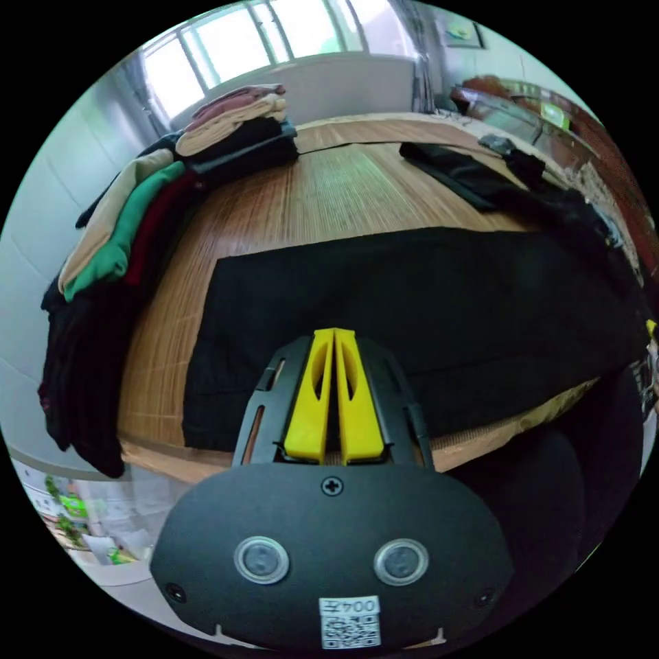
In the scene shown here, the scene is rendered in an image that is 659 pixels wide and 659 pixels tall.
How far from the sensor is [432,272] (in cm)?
23.6

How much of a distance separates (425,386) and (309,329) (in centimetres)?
14.3

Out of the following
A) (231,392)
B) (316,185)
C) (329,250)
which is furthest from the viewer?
(316,185)

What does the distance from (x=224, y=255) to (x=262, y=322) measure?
209 millimetres

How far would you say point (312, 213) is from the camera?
0.34 metres

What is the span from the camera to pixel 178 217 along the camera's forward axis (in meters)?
0.40

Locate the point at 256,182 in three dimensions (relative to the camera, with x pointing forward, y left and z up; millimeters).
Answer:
(476, 250, 495)

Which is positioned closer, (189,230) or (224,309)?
(224,309)

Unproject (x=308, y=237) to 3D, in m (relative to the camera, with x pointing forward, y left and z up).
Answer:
(0.307, 0.044, 0.171)

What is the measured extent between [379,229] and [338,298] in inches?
6.21

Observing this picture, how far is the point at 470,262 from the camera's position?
9.24 inches

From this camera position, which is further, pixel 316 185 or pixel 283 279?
pixel 316 185

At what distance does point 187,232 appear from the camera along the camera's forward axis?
1.405 feet

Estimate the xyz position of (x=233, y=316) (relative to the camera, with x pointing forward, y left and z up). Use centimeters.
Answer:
(25.3, 14.3, 2.8)

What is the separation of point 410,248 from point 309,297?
0.549ft

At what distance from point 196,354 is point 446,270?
0.38 meters

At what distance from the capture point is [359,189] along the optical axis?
0.36 metres

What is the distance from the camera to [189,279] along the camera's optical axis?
12.79 inches

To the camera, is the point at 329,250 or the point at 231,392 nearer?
the point at 231,392

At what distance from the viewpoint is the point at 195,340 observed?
256mm

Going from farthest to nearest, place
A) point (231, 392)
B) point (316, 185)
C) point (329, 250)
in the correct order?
point (316, 185) → point (329, 250) → point (231, 392)

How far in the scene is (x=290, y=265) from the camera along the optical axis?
279 millimetres

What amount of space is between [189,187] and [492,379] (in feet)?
3.00
